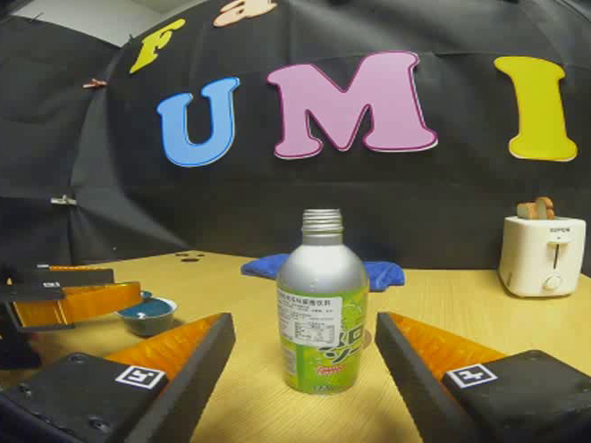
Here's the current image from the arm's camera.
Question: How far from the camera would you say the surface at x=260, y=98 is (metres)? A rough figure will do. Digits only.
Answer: 0.56

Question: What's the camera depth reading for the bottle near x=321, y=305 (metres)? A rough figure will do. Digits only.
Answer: 0.16

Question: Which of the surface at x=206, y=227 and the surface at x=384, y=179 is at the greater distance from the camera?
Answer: surface at x=206, y=227

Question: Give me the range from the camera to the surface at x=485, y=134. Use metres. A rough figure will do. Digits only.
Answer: 0.40

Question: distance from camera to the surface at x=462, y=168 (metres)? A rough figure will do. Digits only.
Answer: 0.44

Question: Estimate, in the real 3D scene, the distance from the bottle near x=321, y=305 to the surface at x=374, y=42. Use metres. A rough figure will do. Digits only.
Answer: 0.58

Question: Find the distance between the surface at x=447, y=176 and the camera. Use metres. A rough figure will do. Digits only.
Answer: 0.46

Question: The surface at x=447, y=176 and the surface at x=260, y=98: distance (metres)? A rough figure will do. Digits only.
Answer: 0.45

